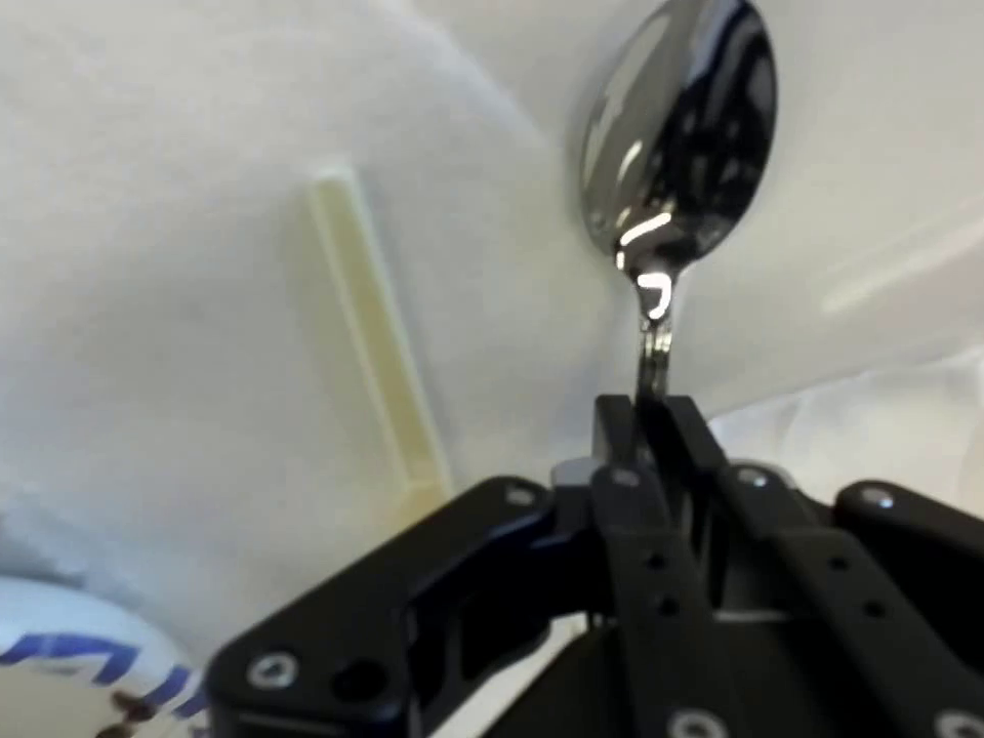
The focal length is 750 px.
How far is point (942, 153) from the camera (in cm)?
15.6
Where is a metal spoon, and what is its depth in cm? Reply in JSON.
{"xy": [679, 134], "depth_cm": 13.5}
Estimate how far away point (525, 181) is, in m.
0.145
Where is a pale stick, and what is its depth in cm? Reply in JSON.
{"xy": [376, 328], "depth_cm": 16.0}
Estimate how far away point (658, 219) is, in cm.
14.5
